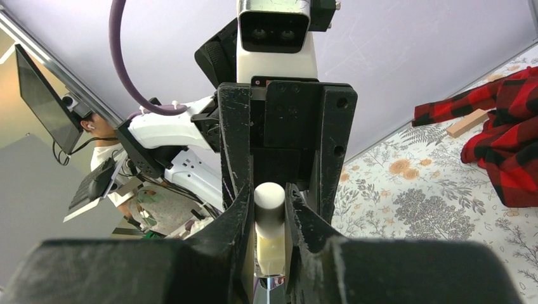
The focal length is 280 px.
Report fingertip-to-small bottle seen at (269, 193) range.

1.9 centimeters

